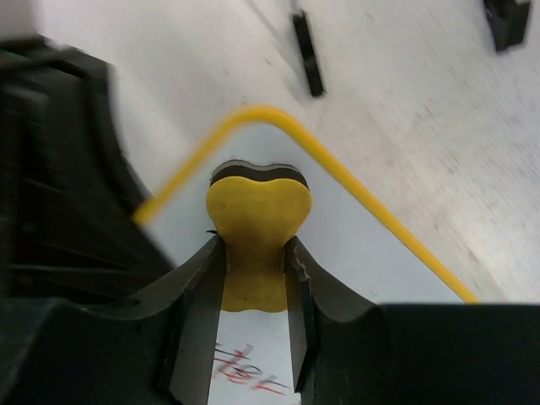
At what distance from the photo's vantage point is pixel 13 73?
97 millimetres

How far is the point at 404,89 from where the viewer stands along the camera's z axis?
27.7 centimetres

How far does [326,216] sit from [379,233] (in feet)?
0.09

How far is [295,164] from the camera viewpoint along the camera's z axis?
135mm

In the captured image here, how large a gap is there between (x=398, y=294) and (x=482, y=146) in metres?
0.16

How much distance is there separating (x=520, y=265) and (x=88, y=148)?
31.2cm

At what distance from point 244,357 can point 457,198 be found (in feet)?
0.69

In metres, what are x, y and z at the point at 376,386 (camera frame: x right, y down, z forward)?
(0.010, 0.017, 0.032)

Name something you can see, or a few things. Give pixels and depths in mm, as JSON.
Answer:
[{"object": "yellow eraser", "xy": [255, 229], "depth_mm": 130}]

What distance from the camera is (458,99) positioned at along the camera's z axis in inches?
10.53

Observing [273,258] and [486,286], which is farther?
[486,286]

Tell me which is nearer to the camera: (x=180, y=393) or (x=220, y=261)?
(x=180, y=393)

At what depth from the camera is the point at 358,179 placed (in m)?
0.29

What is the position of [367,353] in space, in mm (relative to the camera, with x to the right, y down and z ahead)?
(10, 16, 35)

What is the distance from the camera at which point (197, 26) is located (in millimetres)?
318

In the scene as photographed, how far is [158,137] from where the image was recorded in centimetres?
33.7

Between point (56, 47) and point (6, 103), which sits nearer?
point (6, 103)

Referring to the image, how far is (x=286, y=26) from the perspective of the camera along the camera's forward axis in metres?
0.30
